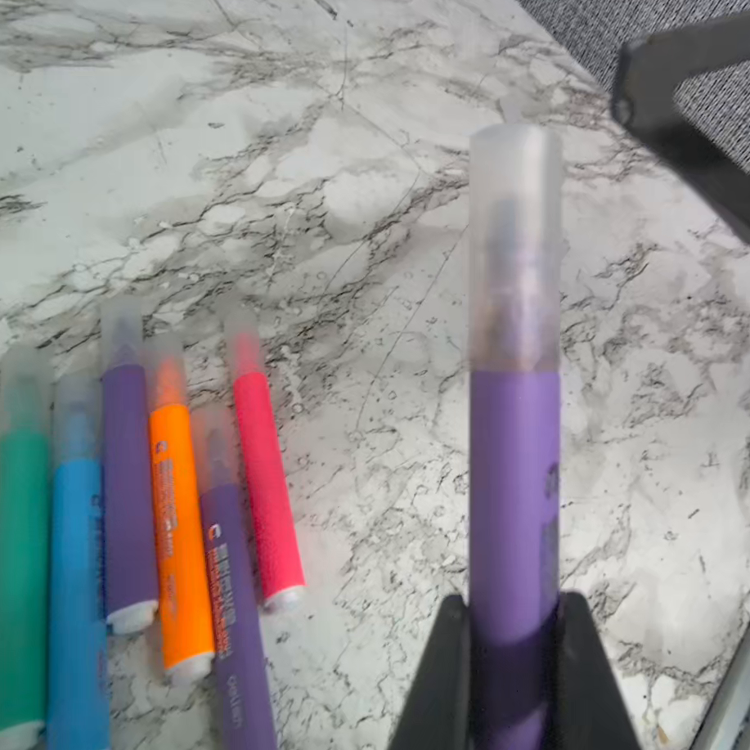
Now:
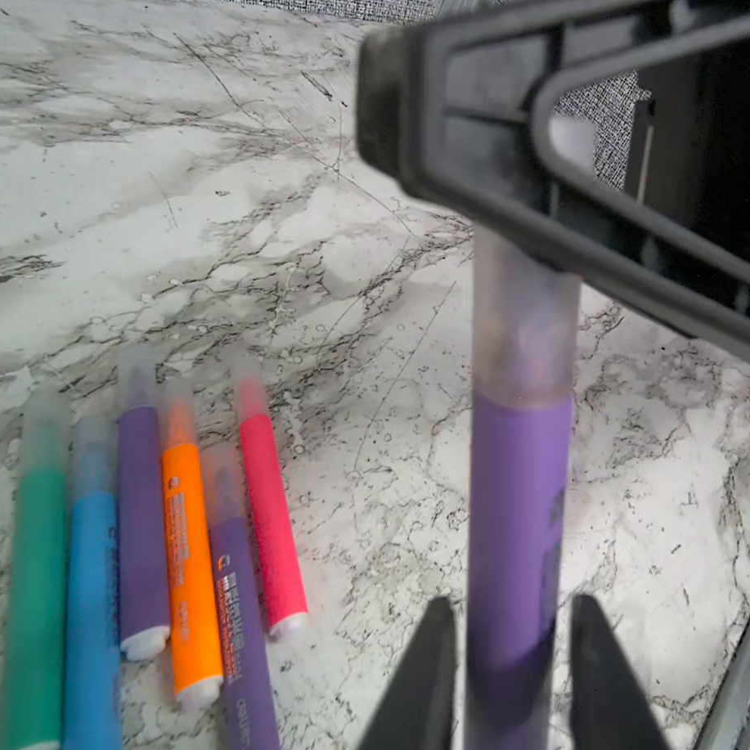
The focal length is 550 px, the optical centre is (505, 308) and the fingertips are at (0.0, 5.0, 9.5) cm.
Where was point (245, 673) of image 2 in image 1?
[237, 649]
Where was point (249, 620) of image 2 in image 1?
[242, 593]
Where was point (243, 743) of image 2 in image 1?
[235, 721]
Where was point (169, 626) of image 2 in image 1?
[158, 599]
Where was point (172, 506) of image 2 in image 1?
[161, 472]
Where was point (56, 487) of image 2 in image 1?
[36, 450]
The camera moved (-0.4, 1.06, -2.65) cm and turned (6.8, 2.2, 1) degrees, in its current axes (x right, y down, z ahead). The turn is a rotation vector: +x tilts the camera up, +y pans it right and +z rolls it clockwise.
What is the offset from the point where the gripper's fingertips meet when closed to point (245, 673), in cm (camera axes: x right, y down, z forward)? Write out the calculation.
In image 1: (237, 649)
Lens distortion: small
Corrected for the turn = (237, 649) rotated by (-6.8, -2.2, -1) degrees = (192, 761)
Disparity in y = 761 - 673 = 88 px
Pixels from centre = 761 - 308 = 453 px
Depth = (focal length * move down - pixels from centre * move ahead) / disparity = (550 * 1.06 - 453 * (-2.65)) / 88 = (583 - (-1200.45)) / 88 = 1783.45 / 88 = 20.3 cm
Right of the camera: about -9.6 cm
Down from the camera: about 12.7 cm
From the fingertips = (right, down, depth) - fingertips = (-9.6, 12.7, 20.3) - (0.0, 5.0, 9.5) = (-9.6, 7.7, 10.8) cm
If I closed now, would that point be between the fingertips? no
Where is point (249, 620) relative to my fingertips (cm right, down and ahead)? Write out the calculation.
In image 1: (242, 593)
Lens distortion: small
Corrected for the turn = (242, 593) rotated by (-6.8, -2.2, -1) degrees = (201, 694)
Disparity in y = 694 - 620 = 74 px
Pixels from centre = 694 - 308 = 386 px
Depth = (focal length * move down - pixels from centre * move ahead) / disparity = (550 * 1.06 - 386 * (-2.65)) / 74 = (583 - (-1022.9)) / 74 = 1605.9 / 74 = 21.7 cm
Right of the camera: about -10.1 cm
Down from the camera: about 11.6 cm
From the fingertips = (right, down, depth) - fingertips = (-10.1, 11.6, 21.7) - (0.0, 5.0, 9.5) = (-10.1, 6.6, 12.2) cm
If I closed now, would that point be between the fingertips? no
